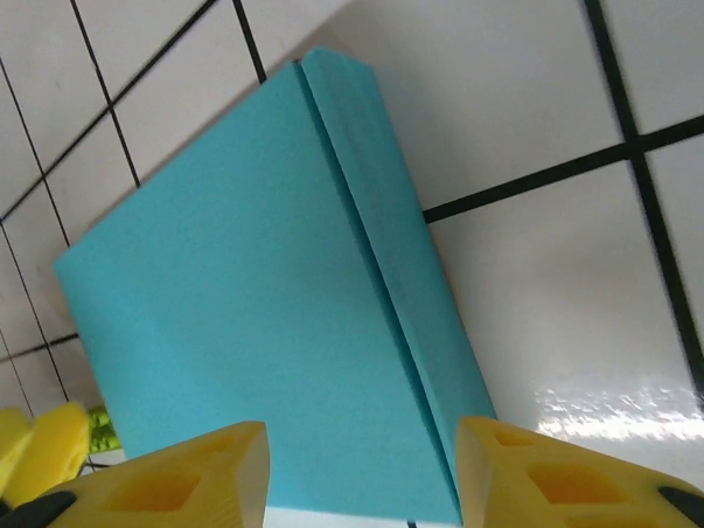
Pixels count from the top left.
Distance from camera: which is greater, the surface at [328, 216] or the surface at [292, 48]? surface at [292, 48]
The surface at [347, 116] and the surface at [556, 493]: which one is nearer to the camera? surface at [556, 493]
Looking at this photo, what's the depth of the surface at [452, 26] (m)? 0.121
